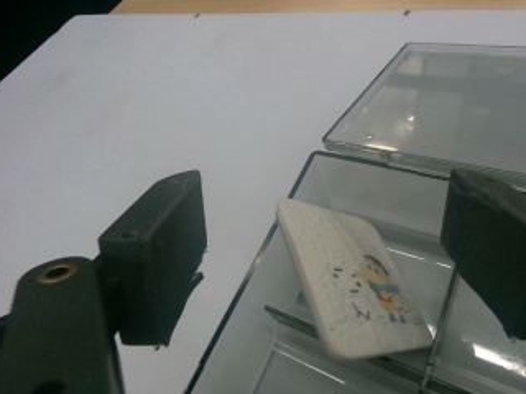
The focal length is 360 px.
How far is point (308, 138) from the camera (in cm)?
21.2
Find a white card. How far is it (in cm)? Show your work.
Location: (349, 278)
Edges: (329, 209), (382, 355)
Span in pixels = sqrt((382 - 329)^2 + (355 - 209)^2) = 155 px
True span ≈ 5.5 cm
Depth = focal length * true span / span in pixels = 360 * 5.5 / 155 = 12.8 cm
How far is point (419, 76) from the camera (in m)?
0.212
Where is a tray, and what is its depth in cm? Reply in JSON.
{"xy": [346, 197], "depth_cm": 15.9}
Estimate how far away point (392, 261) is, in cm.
14.5
